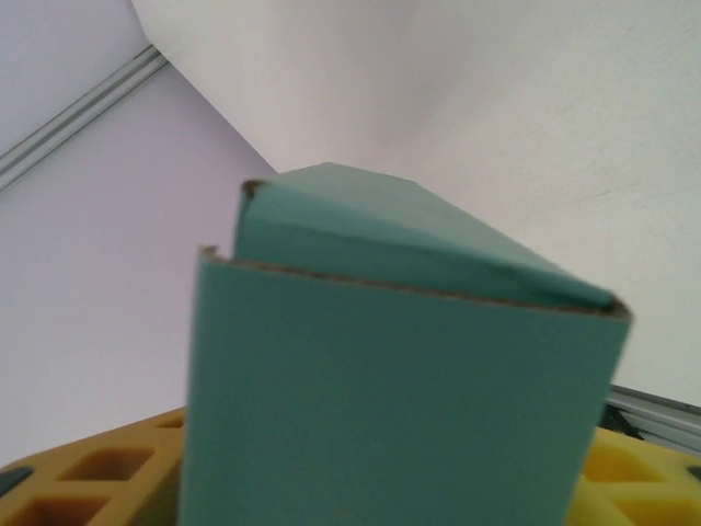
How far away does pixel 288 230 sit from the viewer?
0.049 m

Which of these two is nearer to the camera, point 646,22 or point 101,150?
point 646,22

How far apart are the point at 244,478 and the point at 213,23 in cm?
52.3

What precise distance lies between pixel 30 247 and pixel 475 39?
74.6 cm

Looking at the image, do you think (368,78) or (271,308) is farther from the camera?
(368,78)

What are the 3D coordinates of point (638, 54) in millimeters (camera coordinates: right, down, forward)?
(113, -83, 168)

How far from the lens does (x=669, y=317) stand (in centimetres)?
27.3

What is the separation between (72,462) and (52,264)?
2.502 ft

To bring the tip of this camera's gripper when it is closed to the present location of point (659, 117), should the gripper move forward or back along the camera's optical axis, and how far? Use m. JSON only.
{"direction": "forward", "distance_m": 0.087}

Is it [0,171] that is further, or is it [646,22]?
[0,171]

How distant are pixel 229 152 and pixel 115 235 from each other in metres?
0.239

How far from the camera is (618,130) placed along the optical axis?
0.657ft

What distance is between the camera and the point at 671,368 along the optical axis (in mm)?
314

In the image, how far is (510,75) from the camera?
0.222 meters

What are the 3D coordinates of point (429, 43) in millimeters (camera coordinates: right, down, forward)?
(45, -128, 249)

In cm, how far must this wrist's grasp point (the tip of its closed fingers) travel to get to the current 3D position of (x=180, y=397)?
73.4

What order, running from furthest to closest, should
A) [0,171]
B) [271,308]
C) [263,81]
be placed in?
[0,171]
[263,81]
[271,308]

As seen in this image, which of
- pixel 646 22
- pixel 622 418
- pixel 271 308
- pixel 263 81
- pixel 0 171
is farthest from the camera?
pixel 0 171

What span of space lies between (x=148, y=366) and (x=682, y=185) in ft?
2.472

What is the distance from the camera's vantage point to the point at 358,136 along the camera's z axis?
414 mm

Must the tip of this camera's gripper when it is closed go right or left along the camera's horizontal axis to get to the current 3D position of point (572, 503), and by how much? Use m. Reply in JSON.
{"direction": "right", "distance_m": 0.028}

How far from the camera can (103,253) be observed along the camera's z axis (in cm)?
70.2

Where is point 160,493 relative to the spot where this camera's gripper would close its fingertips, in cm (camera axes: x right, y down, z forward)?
(-2.8, -0.3, -3.3)

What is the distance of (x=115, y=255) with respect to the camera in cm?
70.7

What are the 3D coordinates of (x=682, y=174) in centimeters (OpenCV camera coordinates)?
(15.0, -4.0, 19.2)

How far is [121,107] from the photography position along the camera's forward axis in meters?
0.730

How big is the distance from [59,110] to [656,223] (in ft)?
2.658
